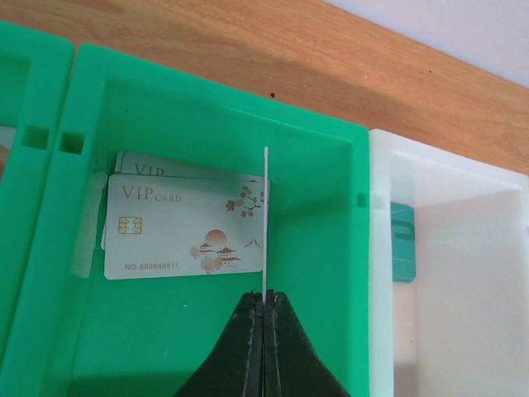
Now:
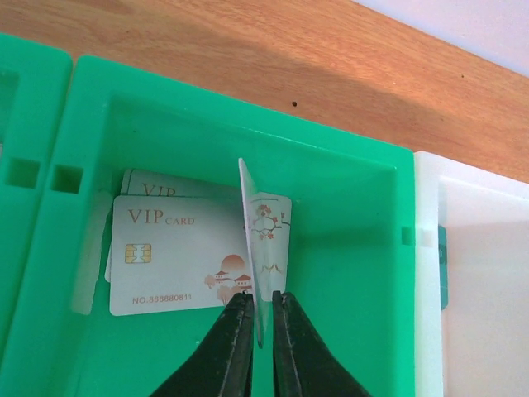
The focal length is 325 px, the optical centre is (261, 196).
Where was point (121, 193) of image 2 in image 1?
[115, 172]
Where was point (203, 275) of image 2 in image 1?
[189, 246]
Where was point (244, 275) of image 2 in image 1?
[226, 247]
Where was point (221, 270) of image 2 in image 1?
[205, 242]
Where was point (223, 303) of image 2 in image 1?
[207, 273]
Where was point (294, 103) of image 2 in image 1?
[272, 94]
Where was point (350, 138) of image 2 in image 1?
[311, 116]
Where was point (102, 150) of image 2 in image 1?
[99, 122]
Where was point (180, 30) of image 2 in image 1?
[167, 28]
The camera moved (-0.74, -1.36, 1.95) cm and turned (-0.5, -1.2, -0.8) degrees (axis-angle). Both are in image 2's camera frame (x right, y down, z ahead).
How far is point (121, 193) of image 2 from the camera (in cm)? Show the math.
In image 1: (115, 172)
Lens distortion: small
Without the rotation = (115, 172) rotated by (0.5, 1.2, 0.8) degrees = (123, 167)
Parallax in y = 167 - 193 = -26 px
Pixels from centre = 167 - 196 = -29 px
Depth = (focal length × move down - pixels from centre × move ahead) / parallax = (325 × (-1.36) - (-29) × 1.95) / (-26) = (-442 - (-56.55)) / (-26) = -385.45 / (-26) = 14.8 cm
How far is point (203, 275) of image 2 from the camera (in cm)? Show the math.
In image 1: (189, 246)
Lens distortion: small
Without the rotation = (189, 246) rotated by (0.5, 1.2, 0.8) degrees = (196, 242)
Parallax in y = 242 - 275 = -33 px
Pixels from centre = 242 - 196 = 46 px
Depth = (focal length × move down - pixels from centre × move ahead) / parallax = (325 × (-1.36) - 46 × 1.95) / (-33) = (-442 - 89.7) / (-33) = -531.7 / (-33) = 16.1 cm
